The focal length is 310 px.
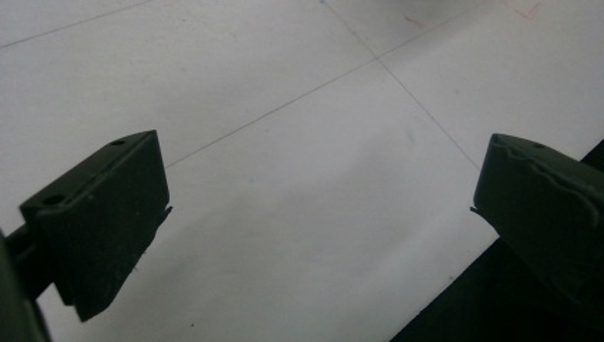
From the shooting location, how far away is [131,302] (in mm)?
108

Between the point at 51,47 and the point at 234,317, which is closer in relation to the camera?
the point at 234,317

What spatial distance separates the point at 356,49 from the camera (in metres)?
0.173

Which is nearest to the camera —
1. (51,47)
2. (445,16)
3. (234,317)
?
(234,317)

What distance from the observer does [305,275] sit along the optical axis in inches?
4.74

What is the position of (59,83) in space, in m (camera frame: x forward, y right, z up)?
(0.139, -0.110, 0.040)

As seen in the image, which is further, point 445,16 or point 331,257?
point 445,16

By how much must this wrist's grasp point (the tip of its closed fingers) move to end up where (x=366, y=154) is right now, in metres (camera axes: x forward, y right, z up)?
(0.039, 0.026, 0.003)

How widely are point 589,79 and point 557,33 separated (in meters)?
0.038

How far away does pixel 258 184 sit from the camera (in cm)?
13.3

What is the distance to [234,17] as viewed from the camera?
16.9cm

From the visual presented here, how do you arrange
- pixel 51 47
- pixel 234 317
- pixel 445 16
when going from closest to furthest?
1. pixel 234 317
2. pixel 51 47
3. pixel 445 16

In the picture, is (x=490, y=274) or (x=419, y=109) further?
(x=419, y=109)

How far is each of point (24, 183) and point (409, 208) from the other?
0.158 m

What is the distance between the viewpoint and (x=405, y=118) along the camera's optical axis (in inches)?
6.23

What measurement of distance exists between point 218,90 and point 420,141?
0.336 ft

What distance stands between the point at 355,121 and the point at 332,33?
0.193 ft

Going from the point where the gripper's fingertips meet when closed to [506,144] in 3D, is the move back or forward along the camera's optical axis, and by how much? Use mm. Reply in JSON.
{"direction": "back", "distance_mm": 34}

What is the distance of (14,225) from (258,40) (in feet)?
0.435

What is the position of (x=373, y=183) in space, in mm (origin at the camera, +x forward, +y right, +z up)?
(141, 33, -5)

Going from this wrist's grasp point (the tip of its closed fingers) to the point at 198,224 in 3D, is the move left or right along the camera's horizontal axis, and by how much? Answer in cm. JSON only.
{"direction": "left", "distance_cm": 4.6}

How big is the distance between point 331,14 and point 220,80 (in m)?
0.080

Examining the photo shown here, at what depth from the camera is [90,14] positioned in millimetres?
156

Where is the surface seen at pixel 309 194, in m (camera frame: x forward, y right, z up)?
(0.134, 0.003, -0.010)

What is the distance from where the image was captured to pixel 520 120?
170 mm

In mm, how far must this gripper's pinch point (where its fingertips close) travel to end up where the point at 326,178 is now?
32

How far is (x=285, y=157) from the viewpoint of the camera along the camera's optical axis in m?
0.139
